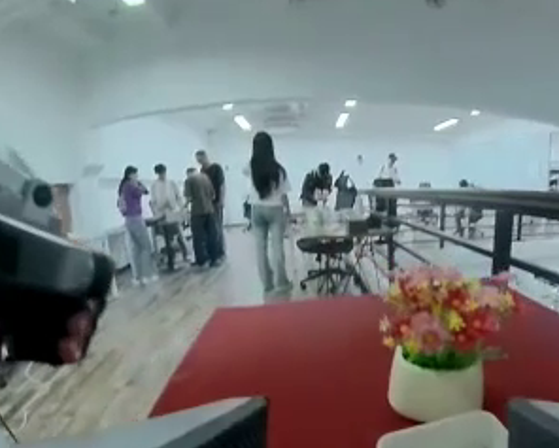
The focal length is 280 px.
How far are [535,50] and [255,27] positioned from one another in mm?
3837

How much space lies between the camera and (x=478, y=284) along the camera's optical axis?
0.237 metres

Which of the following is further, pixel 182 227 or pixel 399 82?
pixel 182 227

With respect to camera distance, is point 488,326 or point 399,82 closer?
point 488,326

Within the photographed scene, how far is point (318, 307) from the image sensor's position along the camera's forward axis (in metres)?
0.688

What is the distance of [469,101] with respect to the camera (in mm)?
3164

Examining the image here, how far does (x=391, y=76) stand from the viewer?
330.7cm

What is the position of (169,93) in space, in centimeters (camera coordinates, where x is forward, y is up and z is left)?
(379.5, 170.1, 151.8)

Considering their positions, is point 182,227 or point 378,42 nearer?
point 378,42

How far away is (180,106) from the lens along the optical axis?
12.513 ft

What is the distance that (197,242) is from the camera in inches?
174.29

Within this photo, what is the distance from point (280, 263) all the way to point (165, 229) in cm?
255.9

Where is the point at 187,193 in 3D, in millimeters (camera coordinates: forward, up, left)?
(4302, 439, 1327)

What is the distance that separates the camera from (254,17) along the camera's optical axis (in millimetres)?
3408

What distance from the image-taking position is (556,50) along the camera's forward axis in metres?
2.526

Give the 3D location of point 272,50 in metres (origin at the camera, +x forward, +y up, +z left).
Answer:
(3.495, 2.196, 0.192)

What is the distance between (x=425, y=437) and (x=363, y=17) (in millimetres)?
4177

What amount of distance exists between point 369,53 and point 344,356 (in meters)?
3.839

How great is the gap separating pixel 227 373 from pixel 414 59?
4027mm

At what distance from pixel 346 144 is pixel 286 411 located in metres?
5.563

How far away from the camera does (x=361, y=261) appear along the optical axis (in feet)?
10.860

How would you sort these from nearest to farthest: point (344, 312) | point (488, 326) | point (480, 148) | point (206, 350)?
point (488, 326), point (206, 350), point (344, 312), point (480, 148)

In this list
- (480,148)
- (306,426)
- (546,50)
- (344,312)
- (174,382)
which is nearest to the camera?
(306,426)
